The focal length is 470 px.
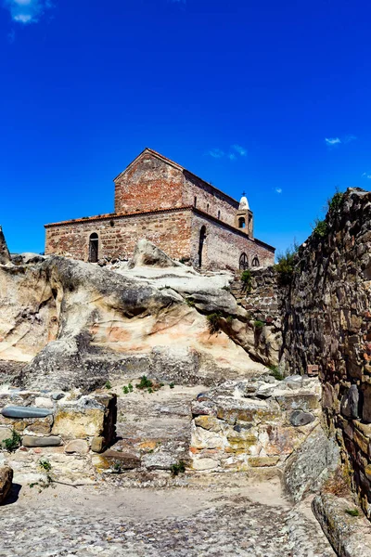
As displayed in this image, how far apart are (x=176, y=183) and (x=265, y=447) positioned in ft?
80.8

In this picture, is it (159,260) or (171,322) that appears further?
(159,260)

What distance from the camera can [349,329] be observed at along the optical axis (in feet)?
16.1

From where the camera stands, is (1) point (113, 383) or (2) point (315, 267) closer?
(2) point (315, 267)

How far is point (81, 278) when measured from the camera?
12.6 m

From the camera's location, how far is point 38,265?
14469mm

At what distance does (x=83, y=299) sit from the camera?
12.5 meters

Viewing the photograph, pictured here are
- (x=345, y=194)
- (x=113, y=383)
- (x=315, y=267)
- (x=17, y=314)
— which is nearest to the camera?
(x=345, y=194)

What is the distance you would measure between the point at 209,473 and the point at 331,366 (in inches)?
74.9

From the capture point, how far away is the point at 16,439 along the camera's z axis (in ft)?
17.7

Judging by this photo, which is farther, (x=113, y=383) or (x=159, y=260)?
(x=159, y=260)

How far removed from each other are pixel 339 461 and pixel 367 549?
158 cm

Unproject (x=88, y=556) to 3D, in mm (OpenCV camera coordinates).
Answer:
(-713, 2044, 3490)

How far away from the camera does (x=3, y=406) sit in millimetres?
6016

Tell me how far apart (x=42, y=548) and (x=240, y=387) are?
11.1ft

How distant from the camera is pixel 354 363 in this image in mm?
4602

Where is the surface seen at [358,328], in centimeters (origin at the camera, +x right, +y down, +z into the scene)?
(168, 48, 460)

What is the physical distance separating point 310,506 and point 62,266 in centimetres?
1042

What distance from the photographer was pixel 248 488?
16.7 ft

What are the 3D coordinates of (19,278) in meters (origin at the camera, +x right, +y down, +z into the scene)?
(-5.19, 0.01, 14.77)

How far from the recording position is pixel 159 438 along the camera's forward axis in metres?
6.59

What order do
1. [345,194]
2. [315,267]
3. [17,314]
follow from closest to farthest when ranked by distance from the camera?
[345,194] → [315,267] → [17,314]

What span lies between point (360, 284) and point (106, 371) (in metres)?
8.06
